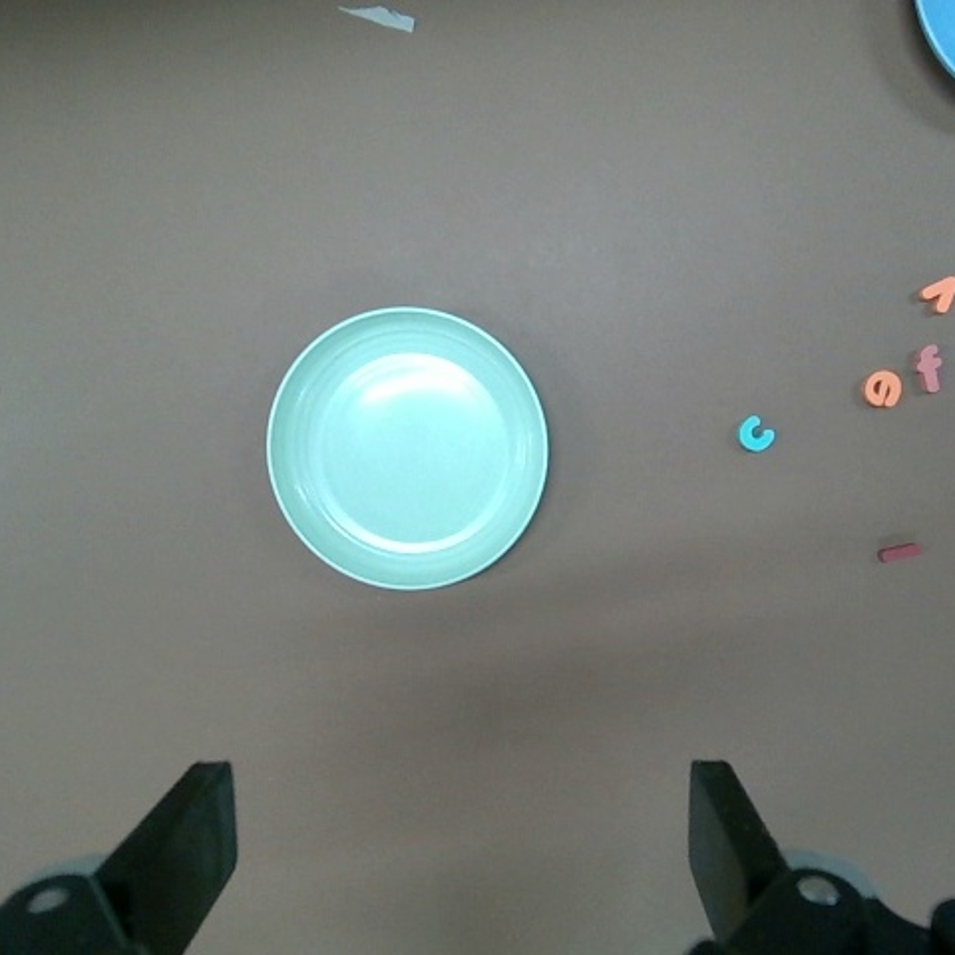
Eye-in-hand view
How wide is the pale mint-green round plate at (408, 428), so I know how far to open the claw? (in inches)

Just about 7.7 in.

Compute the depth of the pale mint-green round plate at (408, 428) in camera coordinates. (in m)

Around 0.556 m.

